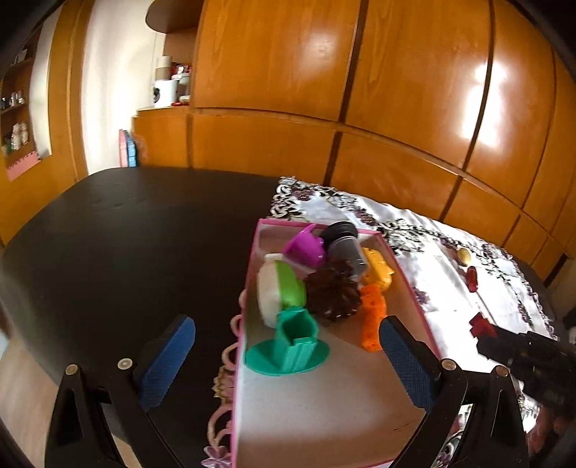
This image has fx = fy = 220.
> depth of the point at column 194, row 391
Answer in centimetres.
Estimated at 14.9 cm.
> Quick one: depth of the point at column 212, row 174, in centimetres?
Roughly 51.3 cm from the viewpoint.
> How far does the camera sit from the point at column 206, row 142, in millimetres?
The camera is 513 mm from the point at column 206, row 142.
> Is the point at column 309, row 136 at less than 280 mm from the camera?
No.
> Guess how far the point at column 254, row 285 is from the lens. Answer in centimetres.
The depth is 24.3 cm.
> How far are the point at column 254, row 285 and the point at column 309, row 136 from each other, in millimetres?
409 mm
